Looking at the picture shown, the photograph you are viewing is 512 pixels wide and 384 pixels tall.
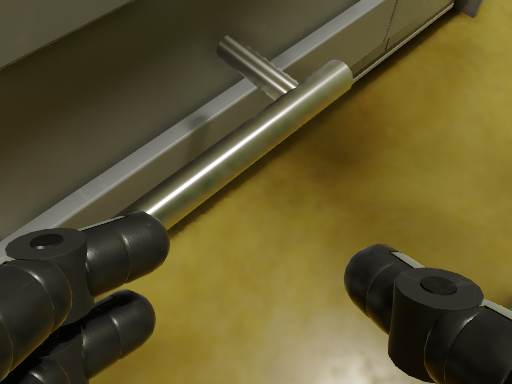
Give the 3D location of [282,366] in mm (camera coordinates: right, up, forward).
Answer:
(41, -273, 740)

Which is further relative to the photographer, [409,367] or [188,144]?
[188,144]

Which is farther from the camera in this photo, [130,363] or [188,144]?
[130,363]

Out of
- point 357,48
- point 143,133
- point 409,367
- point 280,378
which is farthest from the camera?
point 280,378

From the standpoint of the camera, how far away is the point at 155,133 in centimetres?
18.9

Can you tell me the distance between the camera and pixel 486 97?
1063 millimetres

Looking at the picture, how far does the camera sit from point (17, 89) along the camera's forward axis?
0.429 feet

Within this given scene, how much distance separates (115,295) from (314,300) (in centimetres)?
70.5

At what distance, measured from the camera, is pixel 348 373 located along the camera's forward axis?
737 mm

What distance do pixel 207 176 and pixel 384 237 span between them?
77.7cm

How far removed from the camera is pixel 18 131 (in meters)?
0.14

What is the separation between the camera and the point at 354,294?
119mm

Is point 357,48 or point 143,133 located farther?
point 357,48

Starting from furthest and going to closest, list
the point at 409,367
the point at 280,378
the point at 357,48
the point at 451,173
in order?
1. the point at 451,173
2. the point at 280,378
3. the point at 357,48
4. the point at 409,367

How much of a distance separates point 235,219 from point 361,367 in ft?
1.09

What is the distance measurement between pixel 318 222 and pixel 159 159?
71.0 cm

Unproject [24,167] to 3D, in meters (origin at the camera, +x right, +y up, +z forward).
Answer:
(-0.074, 0.008, 0.151)

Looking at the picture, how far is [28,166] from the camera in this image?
0.497 feet

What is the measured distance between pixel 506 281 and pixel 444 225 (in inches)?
5.49

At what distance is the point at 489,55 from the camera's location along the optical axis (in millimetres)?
1138

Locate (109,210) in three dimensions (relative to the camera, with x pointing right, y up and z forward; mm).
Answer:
(-58, -7, 186)

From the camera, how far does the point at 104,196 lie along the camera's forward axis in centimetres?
17.8

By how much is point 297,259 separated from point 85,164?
692 millimetres
